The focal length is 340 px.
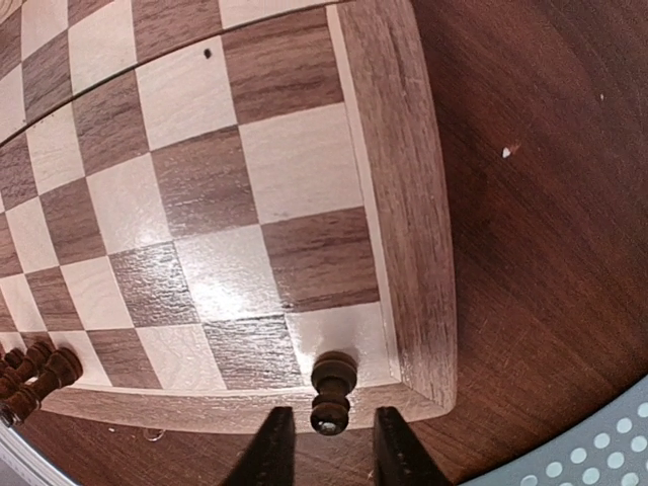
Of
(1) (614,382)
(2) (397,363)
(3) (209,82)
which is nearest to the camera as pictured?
(3) (209,82)

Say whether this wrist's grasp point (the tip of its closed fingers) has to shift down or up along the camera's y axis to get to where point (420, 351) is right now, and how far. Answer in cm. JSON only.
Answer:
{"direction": "up", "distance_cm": 1.8}

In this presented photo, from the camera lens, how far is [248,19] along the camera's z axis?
8.3 cm

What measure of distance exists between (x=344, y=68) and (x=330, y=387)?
0.300 feet

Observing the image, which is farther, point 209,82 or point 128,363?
point 128,363

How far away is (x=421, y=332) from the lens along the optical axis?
105mm

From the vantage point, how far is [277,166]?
94 mm

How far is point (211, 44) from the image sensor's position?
85mm

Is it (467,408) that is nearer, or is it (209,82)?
(209,82)

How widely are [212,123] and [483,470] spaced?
0.218 m

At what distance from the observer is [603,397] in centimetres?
13.7

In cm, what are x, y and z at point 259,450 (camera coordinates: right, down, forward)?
(-1.6, 4.8, 6.8)

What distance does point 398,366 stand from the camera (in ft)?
0.357

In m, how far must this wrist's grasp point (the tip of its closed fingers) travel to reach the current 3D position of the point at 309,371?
0.024

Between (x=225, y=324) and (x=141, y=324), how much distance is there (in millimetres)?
36

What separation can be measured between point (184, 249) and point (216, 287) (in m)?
0.016

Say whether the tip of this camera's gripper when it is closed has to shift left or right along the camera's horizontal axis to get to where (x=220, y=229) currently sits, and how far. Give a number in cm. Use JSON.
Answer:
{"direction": "left", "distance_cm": 3.4}

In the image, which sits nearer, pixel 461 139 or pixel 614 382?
pixel 461 139

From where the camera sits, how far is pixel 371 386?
0.112m

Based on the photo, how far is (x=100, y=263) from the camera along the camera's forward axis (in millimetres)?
108

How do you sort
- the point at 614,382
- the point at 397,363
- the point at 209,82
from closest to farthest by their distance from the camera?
the point at 209,82, the point at 397,363, the point at 614,382

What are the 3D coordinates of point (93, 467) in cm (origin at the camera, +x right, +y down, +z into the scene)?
(-19.2, 18.5, 19.1)

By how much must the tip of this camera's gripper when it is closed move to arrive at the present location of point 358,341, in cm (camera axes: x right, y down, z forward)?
(0.8, -2.2, 1.5)

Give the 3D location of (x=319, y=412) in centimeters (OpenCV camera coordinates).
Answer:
(-0.3, 4.7, 8.6)

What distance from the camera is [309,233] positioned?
0.099m

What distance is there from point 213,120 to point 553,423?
214 mm

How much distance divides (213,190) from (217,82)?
1.26 inches
